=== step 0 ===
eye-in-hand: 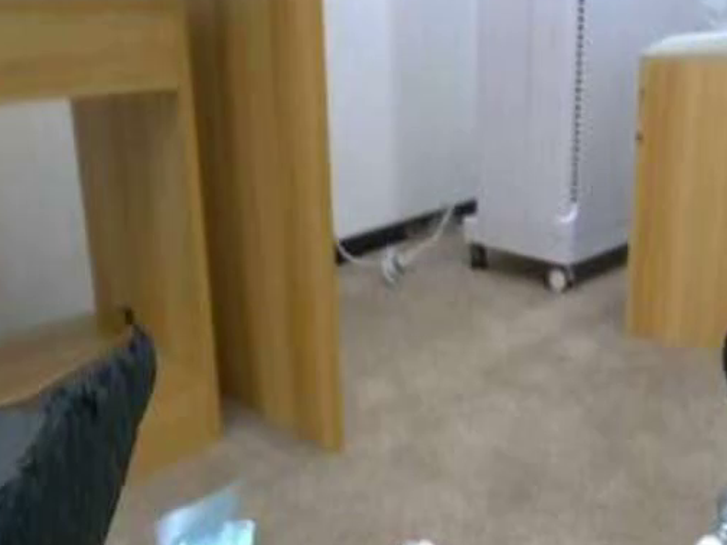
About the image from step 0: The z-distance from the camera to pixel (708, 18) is 8 feet.
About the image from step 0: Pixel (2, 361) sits 4 feet from the camera.
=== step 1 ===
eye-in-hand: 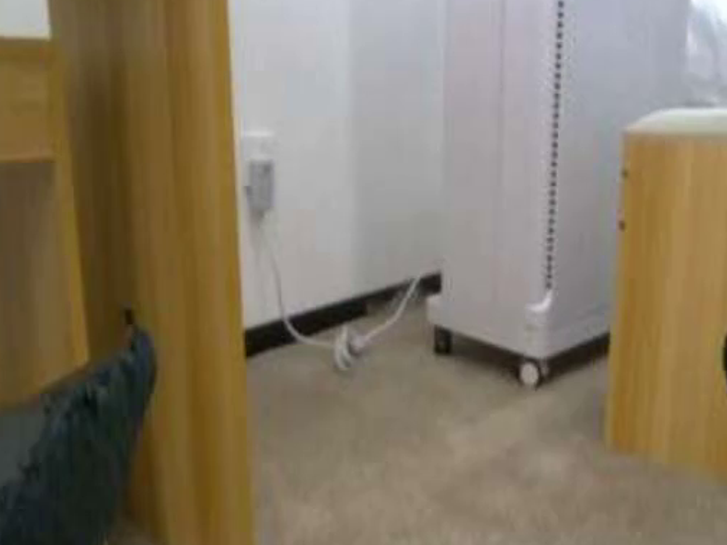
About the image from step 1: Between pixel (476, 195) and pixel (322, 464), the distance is 2 feet.
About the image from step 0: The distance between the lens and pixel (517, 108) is 5 feet.
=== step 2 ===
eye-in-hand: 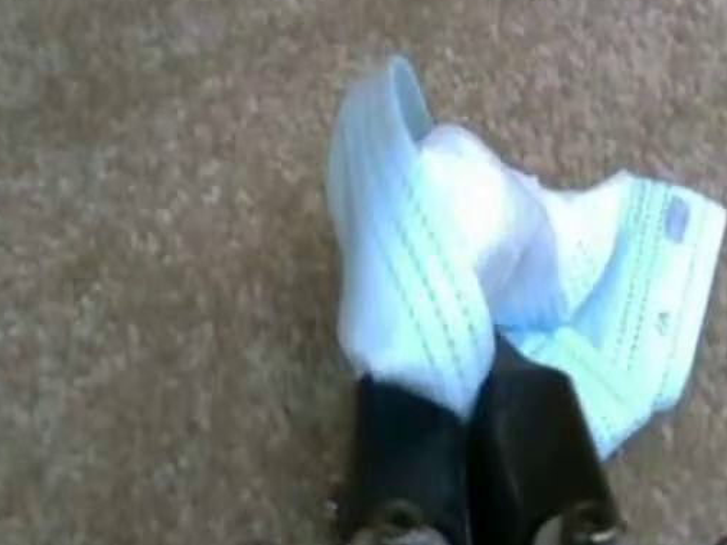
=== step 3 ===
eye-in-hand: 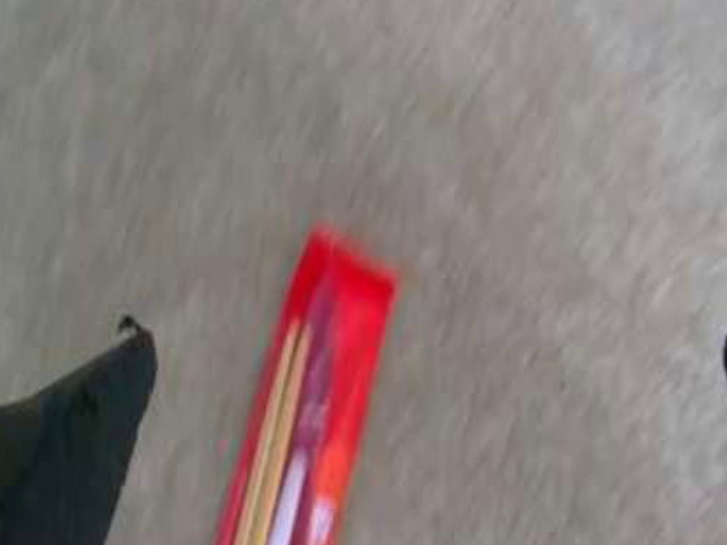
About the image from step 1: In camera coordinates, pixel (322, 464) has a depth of 4 feet.
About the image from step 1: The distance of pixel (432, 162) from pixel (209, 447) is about 4 feet.
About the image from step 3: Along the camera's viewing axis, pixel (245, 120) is 1 foot out.
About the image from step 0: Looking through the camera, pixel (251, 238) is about 3 feet away.
